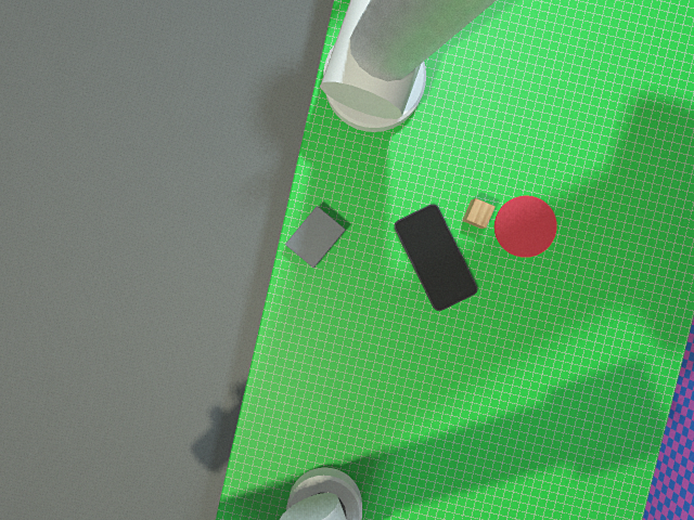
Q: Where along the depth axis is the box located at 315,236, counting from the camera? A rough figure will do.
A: Roughly 76 centimetres.
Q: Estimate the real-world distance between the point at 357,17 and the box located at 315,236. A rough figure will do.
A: Roughly 29 centimetres.
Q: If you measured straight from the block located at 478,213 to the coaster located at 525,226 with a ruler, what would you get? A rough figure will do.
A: Roughly 8 centimetres.
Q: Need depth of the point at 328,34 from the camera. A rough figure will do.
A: Roughly 78 centimetres.
